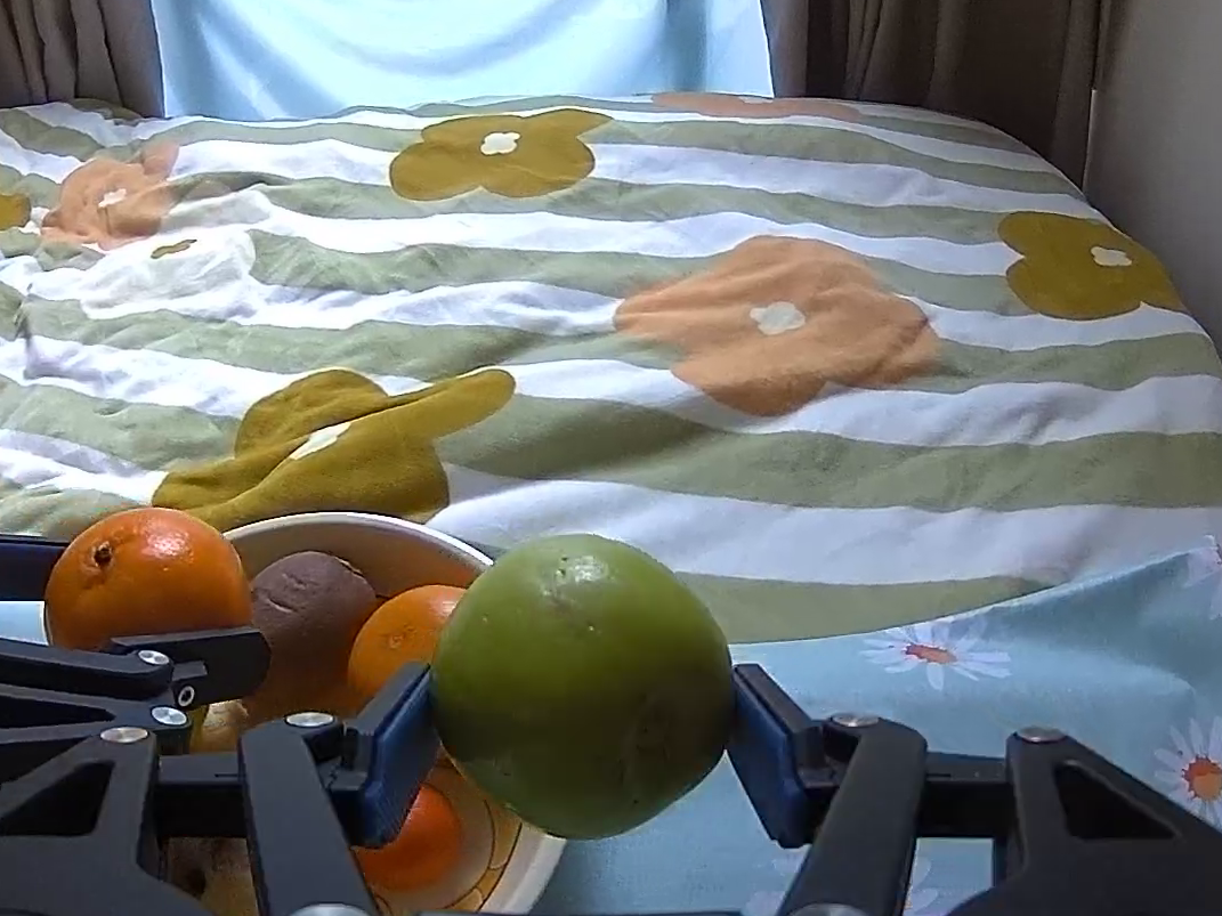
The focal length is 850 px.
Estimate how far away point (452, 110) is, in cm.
111.1
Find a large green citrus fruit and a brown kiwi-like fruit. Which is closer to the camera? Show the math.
Large green citrus fruit: at (583, 685), depth ≈ 11.2 cm
Brown kiwi-like fruit: at (314, 593), depth ≈ 28.3 cm
Compare the depths: 11.2 < 28.3
Answer: large green citrus fruit
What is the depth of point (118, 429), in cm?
71.5
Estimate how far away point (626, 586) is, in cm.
11.9
